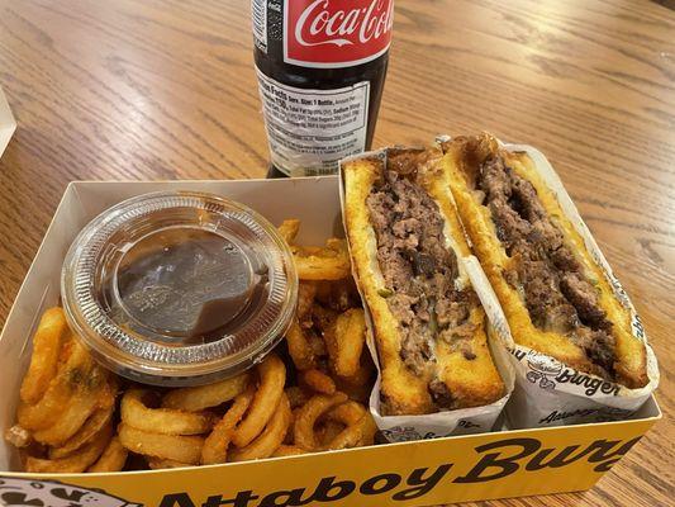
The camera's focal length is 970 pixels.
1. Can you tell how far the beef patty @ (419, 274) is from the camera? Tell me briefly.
Close to 32.9 cm.
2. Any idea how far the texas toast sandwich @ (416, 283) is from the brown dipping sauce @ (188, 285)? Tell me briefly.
Somewhere around 7.6 cm.
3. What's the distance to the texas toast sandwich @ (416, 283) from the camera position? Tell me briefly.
Approximately 32.7 cm.
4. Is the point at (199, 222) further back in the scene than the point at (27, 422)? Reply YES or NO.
YES
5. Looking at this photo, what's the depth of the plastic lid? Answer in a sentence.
The depth is 31.7 cm.
